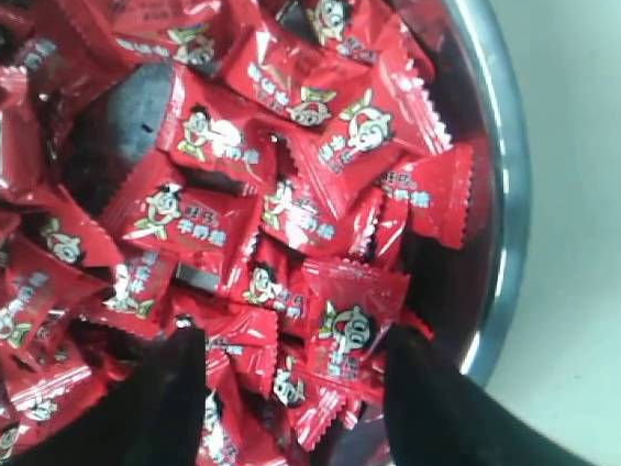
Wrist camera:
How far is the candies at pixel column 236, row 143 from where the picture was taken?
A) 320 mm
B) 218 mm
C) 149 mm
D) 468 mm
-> C)
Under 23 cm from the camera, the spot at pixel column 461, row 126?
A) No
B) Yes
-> B)
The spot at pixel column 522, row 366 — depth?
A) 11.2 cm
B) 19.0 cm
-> B)
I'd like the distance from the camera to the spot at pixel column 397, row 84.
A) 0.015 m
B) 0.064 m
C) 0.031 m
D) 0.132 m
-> D)
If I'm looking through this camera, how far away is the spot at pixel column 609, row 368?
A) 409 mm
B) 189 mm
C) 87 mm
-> B)
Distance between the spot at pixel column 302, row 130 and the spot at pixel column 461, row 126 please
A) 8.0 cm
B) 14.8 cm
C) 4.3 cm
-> C)
